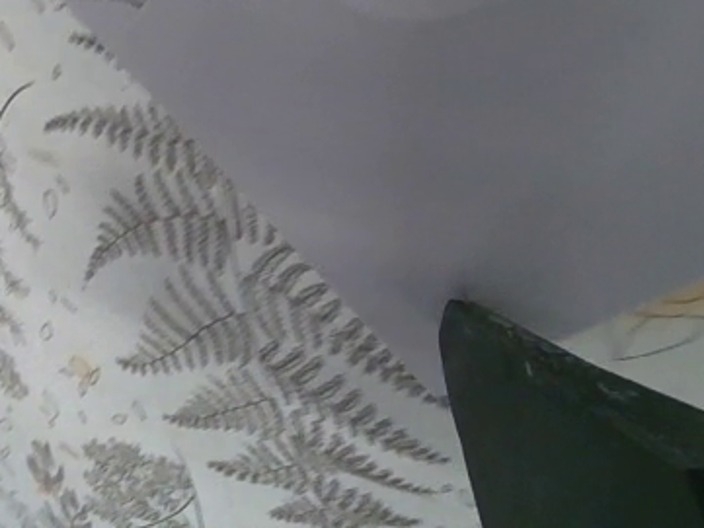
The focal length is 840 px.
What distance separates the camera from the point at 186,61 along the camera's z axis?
0.497 ft

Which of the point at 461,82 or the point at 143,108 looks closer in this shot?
the point at 461,82

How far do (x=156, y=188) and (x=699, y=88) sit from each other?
105mm

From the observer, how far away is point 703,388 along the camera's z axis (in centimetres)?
14.4

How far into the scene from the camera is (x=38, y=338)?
0.237 meters

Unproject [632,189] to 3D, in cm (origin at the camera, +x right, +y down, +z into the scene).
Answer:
(4.0, -1.1, 12.9)

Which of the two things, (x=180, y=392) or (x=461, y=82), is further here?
(x=180, y=392)

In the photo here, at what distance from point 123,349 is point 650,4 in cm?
15.5

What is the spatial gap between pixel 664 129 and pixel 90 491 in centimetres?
22.5

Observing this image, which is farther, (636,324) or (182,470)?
(182,470)

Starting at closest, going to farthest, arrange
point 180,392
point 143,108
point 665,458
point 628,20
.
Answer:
1. point 665,458
2. point 628,20
3. point 143,108
4. point 180,392

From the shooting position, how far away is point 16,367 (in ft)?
0.835

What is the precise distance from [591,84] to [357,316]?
0.068 m

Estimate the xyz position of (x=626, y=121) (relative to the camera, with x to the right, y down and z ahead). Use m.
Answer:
(0.037, -0.020, 0.123)

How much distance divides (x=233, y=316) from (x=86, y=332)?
0.057 meters

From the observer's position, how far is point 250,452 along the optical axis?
21.7 centimetres

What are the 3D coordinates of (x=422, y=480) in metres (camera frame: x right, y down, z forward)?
(0.014, 0.047, 0.190)

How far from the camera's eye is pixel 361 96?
0.140m

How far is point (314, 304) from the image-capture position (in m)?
0.174

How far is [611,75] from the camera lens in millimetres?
120

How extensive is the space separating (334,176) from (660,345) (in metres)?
0.059

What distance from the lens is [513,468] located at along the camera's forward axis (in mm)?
122

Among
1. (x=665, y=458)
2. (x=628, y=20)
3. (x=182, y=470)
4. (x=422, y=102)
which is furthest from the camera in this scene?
(x=182, y=470)
